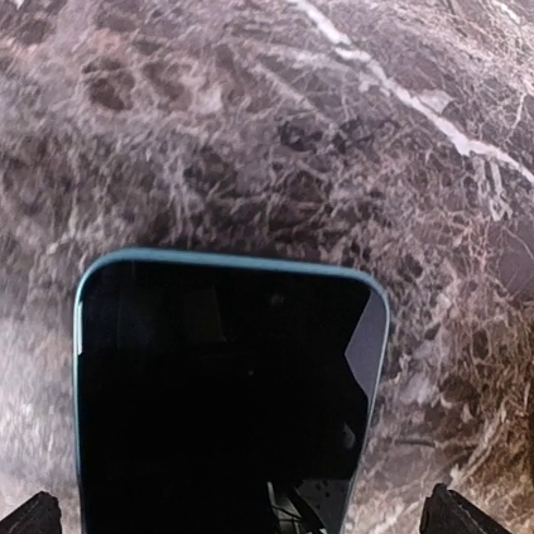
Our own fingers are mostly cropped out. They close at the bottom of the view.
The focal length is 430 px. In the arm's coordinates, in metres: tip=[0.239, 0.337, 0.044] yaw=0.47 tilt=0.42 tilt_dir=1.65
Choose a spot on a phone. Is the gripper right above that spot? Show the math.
Phone: at (230, 429)
Spot straight below the gripper: (232, 484)
Error right in the picture ≈ -0.001 m
Error up in the picture ≈ 0.018 m
Picture right, in the arm's axes = (cos(yaw), sin(yaw)) = (cos(0.47), sin(0.47)) = (0.892, 0.453)
Picture up, in the arm's axes = (-sin(yaw), cos(yaw)) = (-0.453, 0.892)
Move = error right × picture right + error up × picture up = -0.001 × (0.892, 0.453) + 0.018 × (-0.453, 0.892) = (-0.009, 0.016) m
Goal = tip + move = (0.239, 0.337) + (-0.009, 0.016) = (0.230, 0.353) m
Length of the move = √((-0.009)² + 0.016²) = 0.018 m
Lined up (within 0.02 m)? 0.018 < 0.02, so yes
